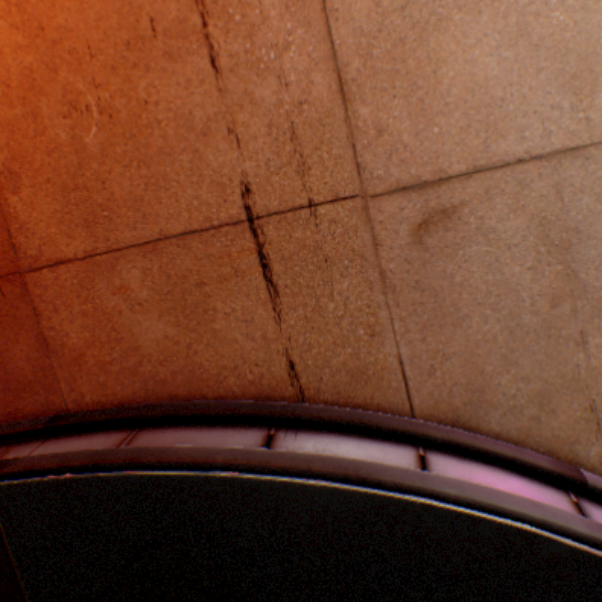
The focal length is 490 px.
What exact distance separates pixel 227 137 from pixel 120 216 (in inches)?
21.7

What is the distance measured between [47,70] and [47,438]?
1475 millimetres

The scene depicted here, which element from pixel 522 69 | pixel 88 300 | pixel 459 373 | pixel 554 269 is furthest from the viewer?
pixel 88 300

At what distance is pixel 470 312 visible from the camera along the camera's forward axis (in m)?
1.87

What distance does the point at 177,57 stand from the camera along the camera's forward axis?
1.75 meters

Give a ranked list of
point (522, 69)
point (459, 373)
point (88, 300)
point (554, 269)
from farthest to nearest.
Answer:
point (88, 300), point (459, 373), point (554, 269), point (522, 69)

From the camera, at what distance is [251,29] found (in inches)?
66.3

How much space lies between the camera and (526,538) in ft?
5.06

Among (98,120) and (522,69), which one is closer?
(522,69)

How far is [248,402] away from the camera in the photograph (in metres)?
1.98

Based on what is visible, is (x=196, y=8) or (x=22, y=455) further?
(x=22, y=455)

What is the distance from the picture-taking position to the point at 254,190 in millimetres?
1858

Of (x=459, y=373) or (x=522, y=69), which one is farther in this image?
(x=459, y=373)

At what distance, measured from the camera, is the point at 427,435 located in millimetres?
1833

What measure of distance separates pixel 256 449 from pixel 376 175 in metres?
1.05

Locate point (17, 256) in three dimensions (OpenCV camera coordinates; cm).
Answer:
(-120, -20, 209)

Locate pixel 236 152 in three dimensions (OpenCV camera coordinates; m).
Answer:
(-0.25, -0.58, 1.83)

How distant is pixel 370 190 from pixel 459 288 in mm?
507

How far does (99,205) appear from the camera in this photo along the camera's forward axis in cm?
197

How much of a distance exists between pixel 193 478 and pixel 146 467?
0.52ft

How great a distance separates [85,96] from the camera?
72.7 inches

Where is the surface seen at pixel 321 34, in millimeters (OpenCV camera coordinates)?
(76, -966, 1654)

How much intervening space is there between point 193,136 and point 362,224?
29.0 inches
